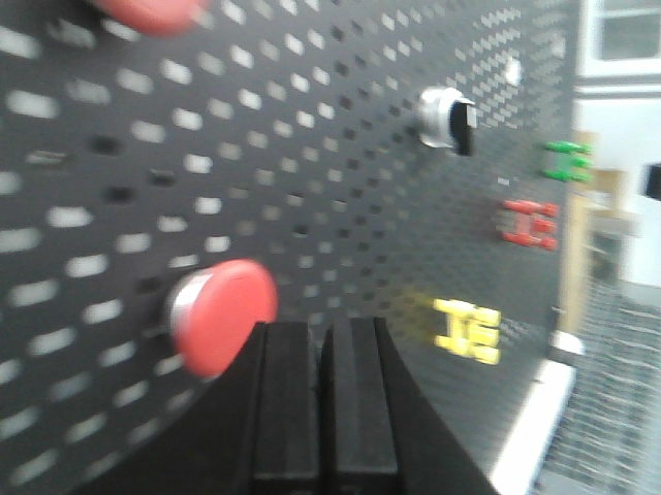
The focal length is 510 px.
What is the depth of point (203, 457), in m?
0.065
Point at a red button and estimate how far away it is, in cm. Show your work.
Location: (238, 296)
Endpoints: (181, 353), (263, 267)
Apparent size = √((263 − 181)² + (353 − 267)²) = 119 px
Real size ≈ 4.2 cm
Depth = focal length × real size ÷ apparent size = 510 × 4.2 ÷ 119 = 18.0 cm
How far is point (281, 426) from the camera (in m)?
0.077
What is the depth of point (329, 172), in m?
0.244
